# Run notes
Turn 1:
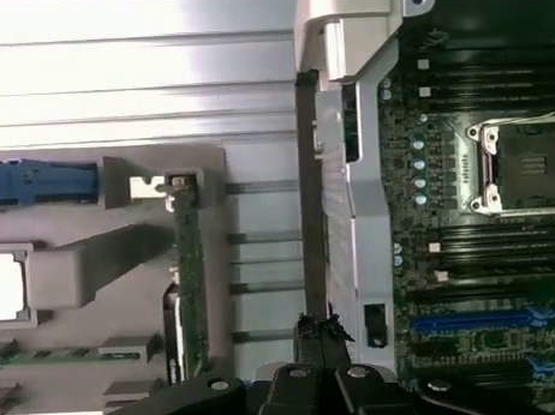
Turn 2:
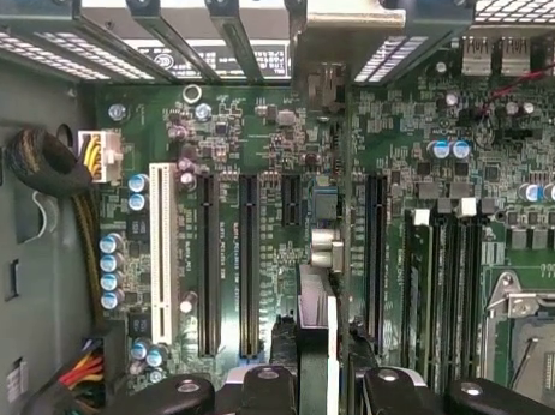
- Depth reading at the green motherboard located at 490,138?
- roughly 9 inches
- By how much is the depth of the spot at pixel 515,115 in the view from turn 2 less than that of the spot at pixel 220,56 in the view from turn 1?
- 6 inches
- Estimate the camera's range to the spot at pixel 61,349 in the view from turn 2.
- roughly 9 inches
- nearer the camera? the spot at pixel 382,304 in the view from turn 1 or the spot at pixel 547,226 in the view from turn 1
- the spot at pixel 382,304 in the view from turn 1
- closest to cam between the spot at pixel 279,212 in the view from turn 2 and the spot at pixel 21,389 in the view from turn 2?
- the spot at pixel 21,389 in the view from turn 2
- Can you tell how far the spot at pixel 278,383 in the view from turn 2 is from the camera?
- roughly 4 inches
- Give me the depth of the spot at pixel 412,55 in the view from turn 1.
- roughly 14 inches
